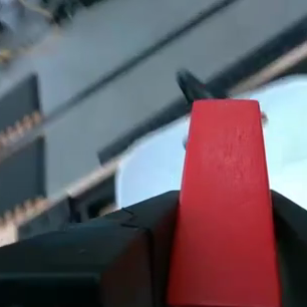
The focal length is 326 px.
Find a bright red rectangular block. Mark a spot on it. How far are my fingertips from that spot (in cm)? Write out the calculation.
Where the fingertips would meet: at (218, 206), depth ≈ 11.0 cm
Bright red rectangular block: at (225, 207), depth ≈ 9.3 cm
Ahead = object depth - fingertip depth = 9.3 - 11.0 = -1.7 cm
Right of the fingertips ≈ 0.0 cm
Down from the fingertips ≈ -0.3 cm
Straight-line distance = sqrt(ahead^2 + right^2 + down^2) = sqrt((-1.7)^2 + 0.0^2 + (-0.3)^2) = 1.7 cm
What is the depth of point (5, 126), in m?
2.082
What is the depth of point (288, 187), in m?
0.241
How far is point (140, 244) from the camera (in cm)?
6.3
